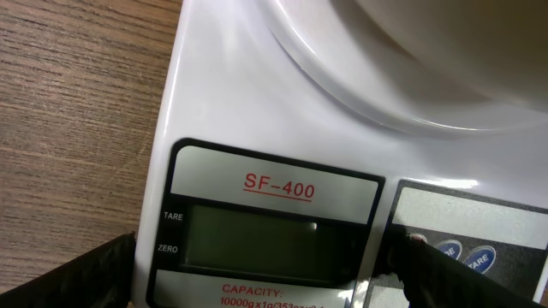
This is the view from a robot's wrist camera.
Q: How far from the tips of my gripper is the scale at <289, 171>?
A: Roughly 1.2 in.
